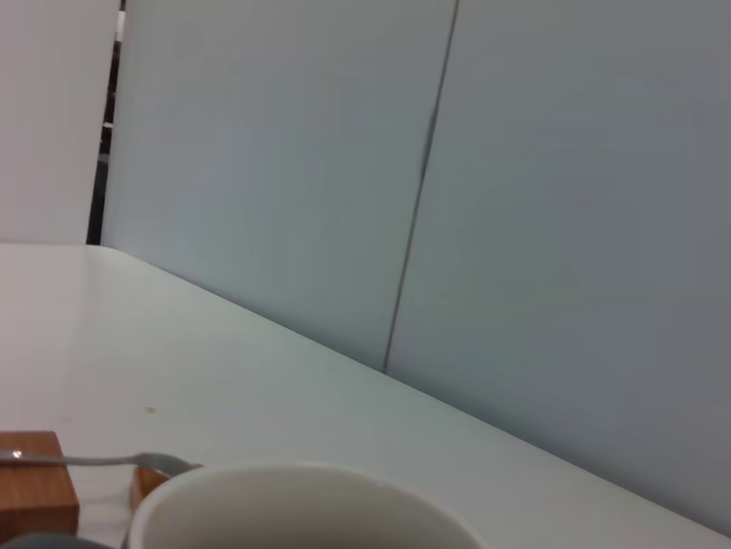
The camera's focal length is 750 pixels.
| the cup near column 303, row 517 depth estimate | 18.8 cm |
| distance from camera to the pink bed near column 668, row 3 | Can't see any pink bed |
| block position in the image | column 27, row 493 |
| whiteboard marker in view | No |
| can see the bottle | No |
